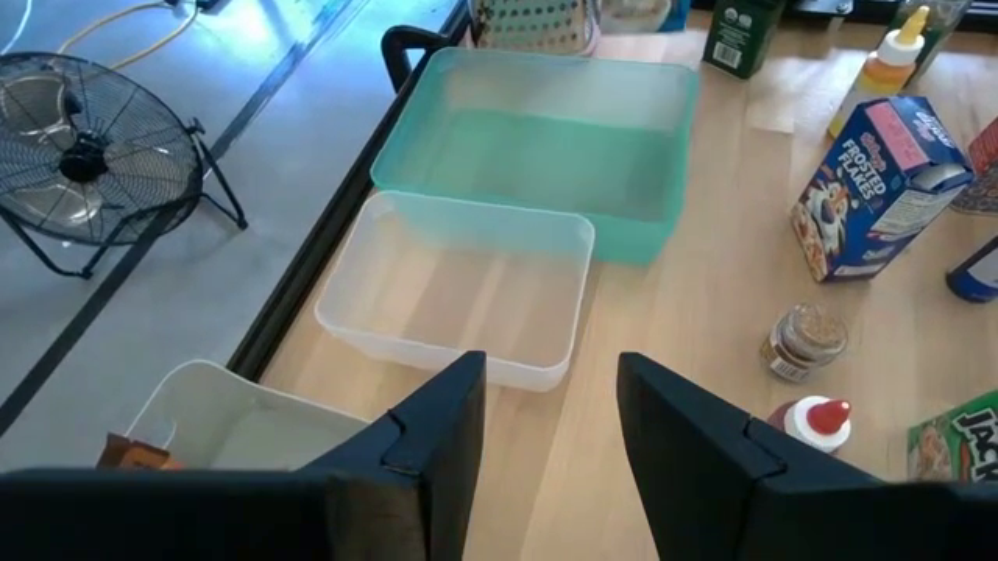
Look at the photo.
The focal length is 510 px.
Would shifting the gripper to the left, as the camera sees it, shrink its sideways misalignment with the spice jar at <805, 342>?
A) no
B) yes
A

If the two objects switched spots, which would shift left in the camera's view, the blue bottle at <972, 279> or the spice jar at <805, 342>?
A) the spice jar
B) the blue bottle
B

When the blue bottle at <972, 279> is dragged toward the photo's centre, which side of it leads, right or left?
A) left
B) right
A

